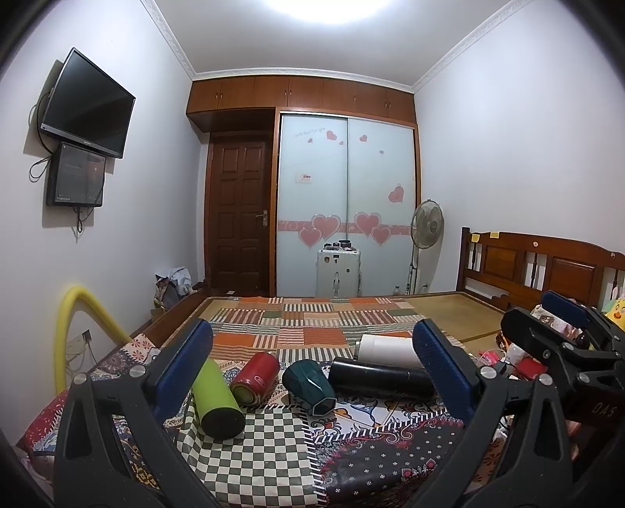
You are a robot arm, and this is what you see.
camera-to-point (117, 269) distance = 4.0 feet
point (171, 203) depth = 6.8 feet
sensor-to-point (294, 173) distance = 7.6 feet
measured depth of point (301, 149) = 7.5 feet
